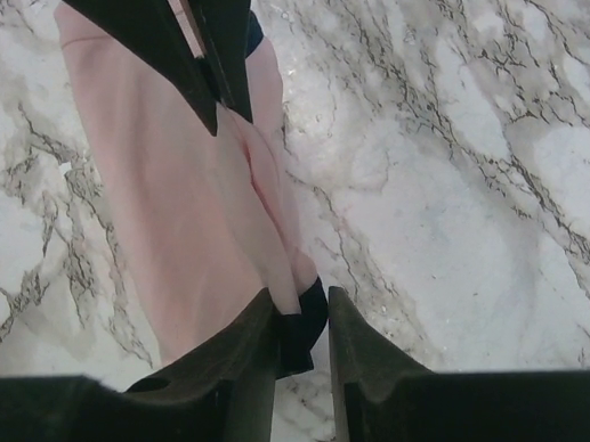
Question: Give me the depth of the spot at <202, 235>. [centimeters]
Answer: 23.5 cm

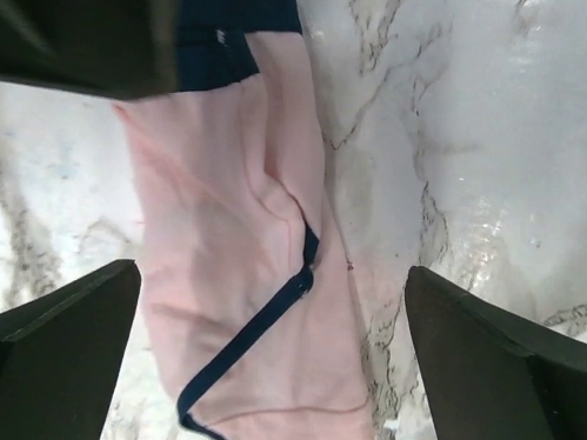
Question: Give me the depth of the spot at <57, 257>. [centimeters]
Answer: 23.1 cm

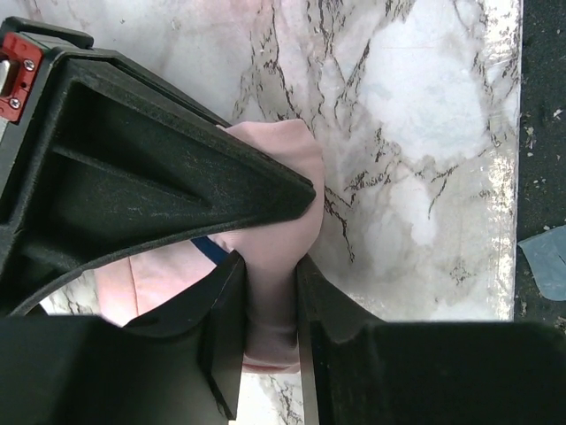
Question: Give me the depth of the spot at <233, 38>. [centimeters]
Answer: 13.8 cm

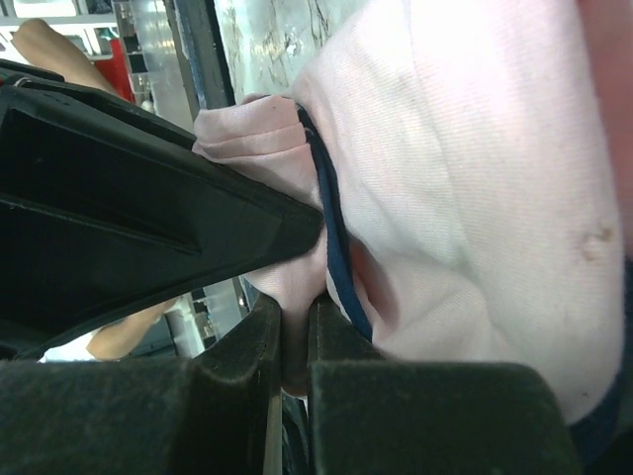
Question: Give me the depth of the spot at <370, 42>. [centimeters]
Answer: 7.4 cm

